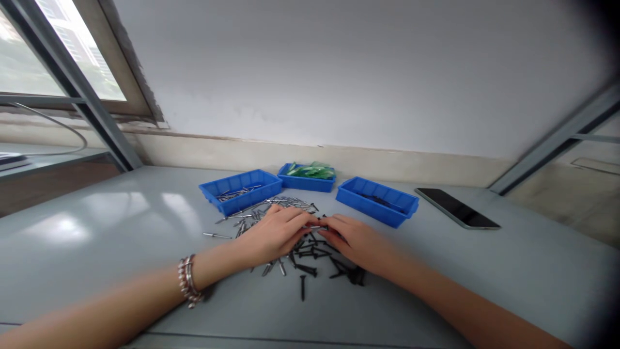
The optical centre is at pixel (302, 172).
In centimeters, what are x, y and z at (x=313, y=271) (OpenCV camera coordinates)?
(1.5, 18.0, 20.3)

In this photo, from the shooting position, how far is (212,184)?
31.1 centimetres

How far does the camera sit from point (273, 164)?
460 millimetres

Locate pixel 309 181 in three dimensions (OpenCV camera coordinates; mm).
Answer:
(18, 36, 370)

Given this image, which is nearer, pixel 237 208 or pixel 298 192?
pixel 237 208

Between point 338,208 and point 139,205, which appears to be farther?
point 139,205

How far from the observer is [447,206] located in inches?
20.97

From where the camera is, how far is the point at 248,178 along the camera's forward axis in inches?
14.76

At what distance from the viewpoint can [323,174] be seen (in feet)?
1.24

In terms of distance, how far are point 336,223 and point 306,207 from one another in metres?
0.12

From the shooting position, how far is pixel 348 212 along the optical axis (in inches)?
12.75

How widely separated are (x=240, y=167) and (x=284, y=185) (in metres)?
0.19

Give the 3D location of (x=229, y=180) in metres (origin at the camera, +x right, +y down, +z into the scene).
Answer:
(-0.167, 0.027, 0.341)

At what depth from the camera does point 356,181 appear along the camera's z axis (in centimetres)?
39.1

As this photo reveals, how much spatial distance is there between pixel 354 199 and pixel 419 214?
0.17 m

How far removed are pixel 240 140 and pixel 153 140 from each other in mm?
271

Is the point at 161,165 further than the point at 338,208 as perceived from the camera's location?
Yes

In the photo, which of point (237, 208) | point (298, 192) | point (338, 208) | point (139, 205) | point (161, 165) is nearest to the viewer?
point (237, 208)

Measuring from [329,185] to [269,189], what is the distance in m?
0.14

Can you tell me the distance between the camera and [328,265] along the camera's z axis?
211mm

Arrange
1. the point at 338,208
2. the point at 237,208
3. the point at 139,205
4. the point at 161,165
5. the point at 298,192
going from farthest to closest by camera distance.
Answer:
the point at 139,205, the point at 161,165, the point at 298,192, the point at 338,208, the point at 237,208

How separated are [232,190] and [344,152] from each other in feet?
1.08

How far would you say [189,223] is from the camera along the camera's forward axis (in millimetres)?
576
